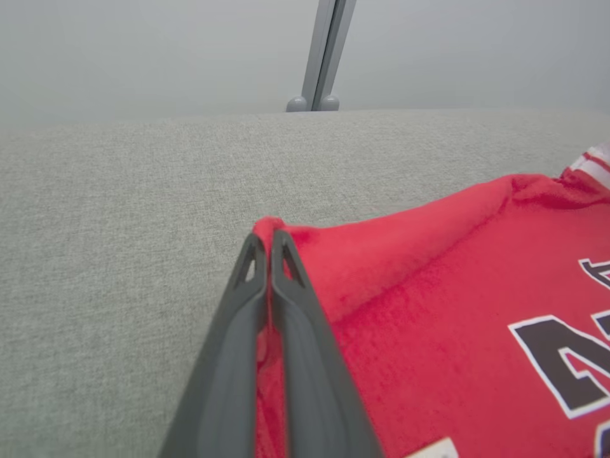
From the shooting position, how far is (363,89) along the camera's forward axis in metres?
0.617

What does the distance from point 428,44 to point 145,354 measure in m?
0.676

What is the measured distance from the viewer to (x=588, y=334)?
172 millimetres

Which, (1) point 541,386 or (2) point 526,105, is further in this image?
(2) point 526,105

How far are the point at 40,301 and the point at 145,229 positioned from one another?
59 millimetres

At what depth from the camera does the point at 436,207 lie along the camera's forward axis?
19.9 cm

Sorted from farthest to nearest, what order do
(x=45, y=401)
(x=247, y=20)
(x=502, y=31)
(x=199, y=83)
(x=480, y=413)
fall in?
(x=502, y=31) → (x=199, y=83) → (x=247, y=20) → (x=480, y=413) → (x=45, y=401)

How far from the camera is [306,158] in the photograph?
242 millimetres

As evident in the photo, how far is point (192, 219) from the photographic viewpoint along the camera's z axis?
0.590 feet

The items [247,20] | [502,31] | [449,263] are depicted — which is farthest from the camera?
[502,31]

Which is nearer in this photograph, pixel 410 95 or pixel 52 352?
pixel 52 352

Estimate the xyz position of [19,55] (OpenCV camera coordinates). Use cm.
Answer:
(-40.8, -24.9, 38.7)

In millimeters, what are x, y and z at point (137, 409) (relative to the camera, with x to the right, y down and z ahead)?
(-64, 70, 114)

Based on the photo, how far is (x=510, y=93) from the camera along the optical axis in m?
0.736

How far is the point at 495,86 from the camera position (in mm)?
709

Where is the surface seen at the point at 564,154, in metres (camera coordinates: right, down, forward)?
(0.253, -0.073, 0.316)

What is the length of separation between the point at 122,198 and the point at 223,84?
405 millimetres

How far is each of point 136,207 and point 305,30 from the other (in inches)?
17.89

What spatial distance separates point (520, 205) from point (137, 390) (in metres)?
0.265

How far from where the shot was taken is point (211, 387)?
0.057 metres

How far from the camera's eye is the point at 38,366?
0.379ft

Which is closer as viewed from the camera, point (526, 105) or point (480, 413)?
point (480, 413)

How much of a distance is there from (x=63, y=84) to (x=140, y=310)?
1.622 ft
